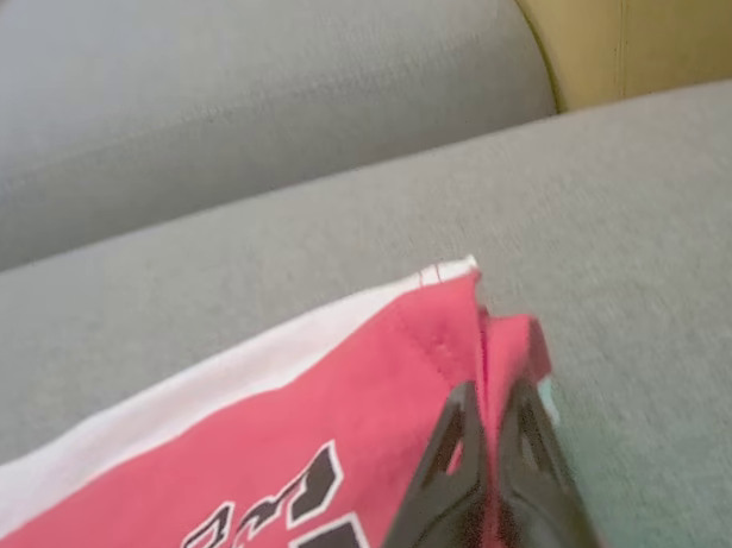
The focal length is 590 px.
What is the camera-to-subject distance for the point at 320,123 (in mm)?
492

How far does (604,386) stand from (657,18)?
0.33m

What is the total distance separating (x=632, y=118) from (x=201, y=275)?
0.23m

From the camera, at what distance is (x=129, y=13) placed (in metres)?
0.60

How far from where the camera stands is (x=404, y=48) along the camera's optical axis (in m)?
0.49

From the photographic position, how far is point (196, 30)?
1.806 ft

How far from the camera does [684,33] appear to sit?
402mm

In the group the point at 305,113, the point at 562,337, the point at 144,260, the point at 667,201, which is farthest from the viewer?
the point at 305,113

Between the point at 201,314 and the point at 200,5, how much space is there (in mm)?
410

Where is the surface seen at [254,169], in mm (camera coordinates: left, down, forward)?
(85, -81, 506)

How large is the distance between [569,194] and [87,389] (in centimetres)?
21.5

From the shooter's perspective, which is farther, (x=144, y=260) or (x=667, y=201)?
(x=144, y=260)

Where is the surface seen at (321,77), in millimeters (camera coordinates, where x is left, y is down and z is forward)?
(31, -149, 489)

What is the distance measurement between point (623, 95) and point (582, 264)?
0.928 feet

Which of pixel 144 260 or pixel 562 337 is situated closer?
pixel 562 337

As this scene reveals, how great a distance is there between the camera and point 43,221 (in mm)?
524

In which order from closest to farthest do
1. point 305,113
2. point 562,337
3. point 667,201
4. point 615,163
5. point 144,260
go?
point 562,337 → point 667,201 → point 615,163 → point 144,260 → point 305,113

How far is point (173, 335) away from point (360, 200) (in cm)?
10.9

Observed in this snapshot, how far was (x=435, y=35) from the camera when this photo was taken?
0.49 m

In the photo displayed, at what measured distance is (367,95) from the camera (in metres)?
0.49

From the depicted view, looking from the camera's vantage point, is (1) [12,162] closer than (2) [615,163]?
No

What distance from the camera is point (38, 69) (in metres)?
0.58

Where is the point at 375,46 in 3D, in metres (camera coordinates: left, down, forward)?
(-0.010, -0.176, 0.492)
